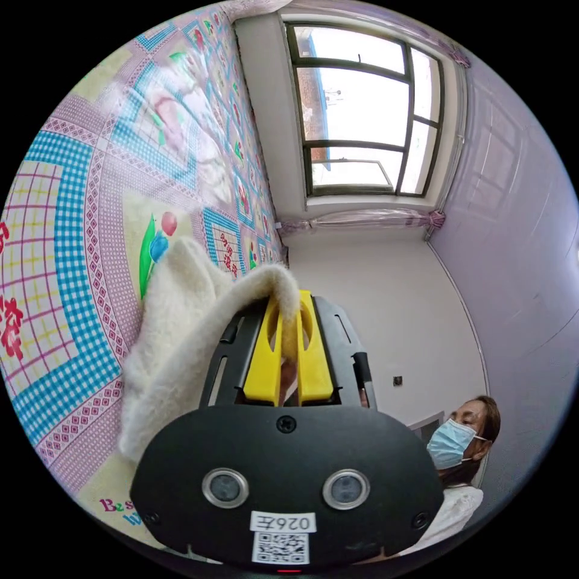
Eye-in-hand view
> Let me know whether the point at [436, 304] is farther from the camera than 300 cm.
no
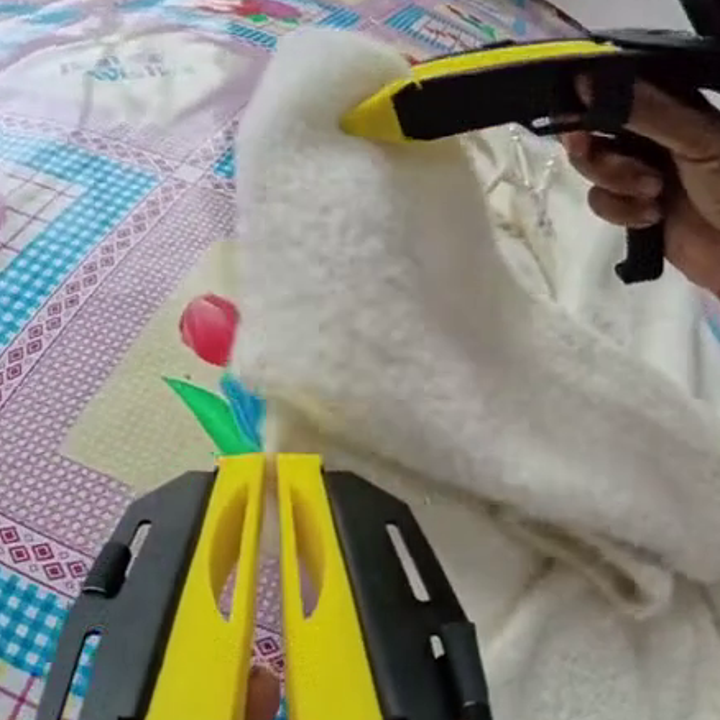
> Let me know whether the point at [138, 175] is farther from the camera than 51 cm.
no
